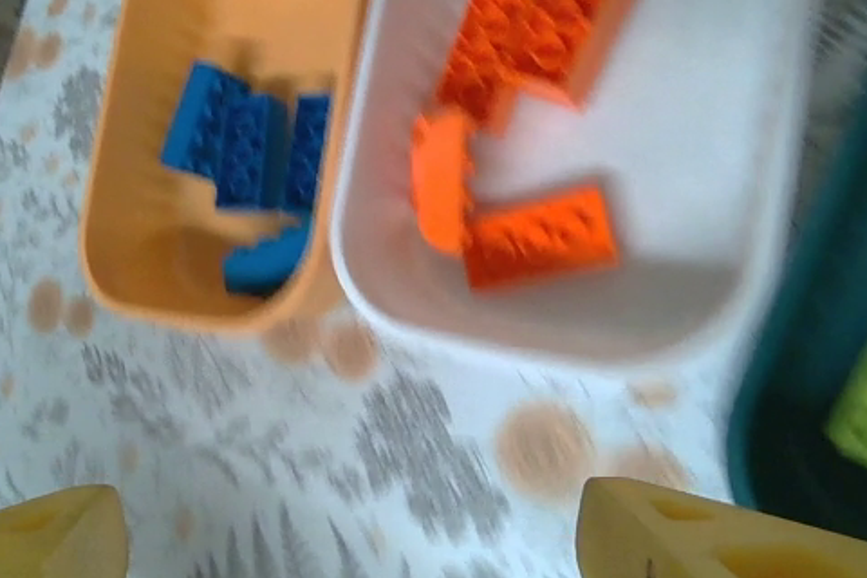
How far are the tips of the gripper jaws from the teal tub at pixel x=826, y=336, in cm? A rough figure will do. Just the number. -> 23
How far are the tips of the gripper jaws from the white tub at pixel x=699, y=29, in cm? A rough figure will do. Just the number. -> 28
How far are the tips of the gripper jaws from the orange tub at pixel x=121, y=174, in cm? A rough figure will do. Just the number. -> 34
